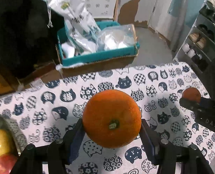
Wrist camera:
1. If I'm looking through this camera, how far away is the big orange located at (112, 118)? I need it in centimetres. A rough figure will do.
9 centimetres.
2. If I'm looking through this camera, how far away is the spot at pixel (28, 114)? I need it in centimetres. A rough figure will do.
20 centimetres.
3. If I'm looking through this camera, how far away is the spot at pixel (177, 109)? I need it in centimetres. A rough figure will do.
28 centimetres.
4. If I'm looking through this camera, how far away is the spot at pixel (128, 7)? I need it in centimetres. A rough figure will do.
122 centimetres.
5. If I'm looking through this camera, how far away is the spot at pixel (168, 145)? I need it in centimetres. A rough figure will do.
6 centimetres.
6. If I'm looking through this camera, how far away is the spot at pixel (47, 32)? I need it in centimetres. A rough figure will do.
37 centimetres.
